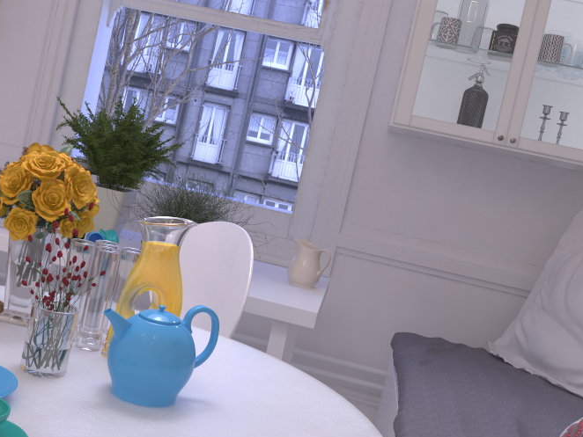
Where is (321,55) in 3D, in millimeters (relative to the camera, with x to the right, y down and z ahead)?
(256, -1378, 6571)

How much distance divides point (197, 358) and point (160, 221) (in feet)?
0.92

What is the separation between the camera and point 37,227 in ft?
4.70

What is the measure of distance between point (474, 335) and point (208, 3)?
183cm

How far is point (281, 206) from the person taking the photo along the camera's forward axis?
21.9 ft

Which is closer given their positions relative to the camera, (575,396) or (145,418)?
(145,418)

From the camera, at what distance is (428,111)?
2843 millimetres

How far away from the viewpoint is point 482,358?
288 cm

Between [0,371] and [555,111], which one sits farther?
[555,111]

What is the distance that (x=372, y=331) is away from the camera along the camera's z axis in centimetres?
331

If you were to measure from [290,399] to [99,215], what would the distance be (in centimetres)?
159

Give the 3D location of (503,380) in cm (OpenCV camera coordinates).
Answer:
(69, 52, 261)

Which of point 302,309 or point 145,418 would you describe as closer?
point 145,418

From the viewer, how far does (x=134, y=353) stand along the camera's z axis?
1.18m

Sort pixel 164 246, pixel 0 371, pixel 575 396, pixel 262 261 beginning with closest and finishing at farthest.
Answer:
pixel 0 371 → pixel 164 246 → pixel 575 396 → pixel 262 261

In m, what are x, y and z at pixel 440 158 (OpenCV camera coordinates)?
(0.61, -0.25, 3.24)

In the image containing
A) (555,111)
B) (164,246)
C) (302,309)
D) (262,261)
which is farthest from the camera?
(262,261)

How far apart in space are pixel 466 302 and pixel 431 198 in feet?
1.48

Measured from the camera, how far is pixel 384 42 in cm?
323

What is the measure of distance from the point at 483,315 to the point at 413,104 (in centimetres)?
97

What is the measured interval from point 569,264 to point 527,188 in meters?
0.41

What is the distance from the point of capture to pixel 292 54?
6595 millimetres

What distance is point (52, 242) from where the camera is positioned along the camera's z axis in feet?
4.76
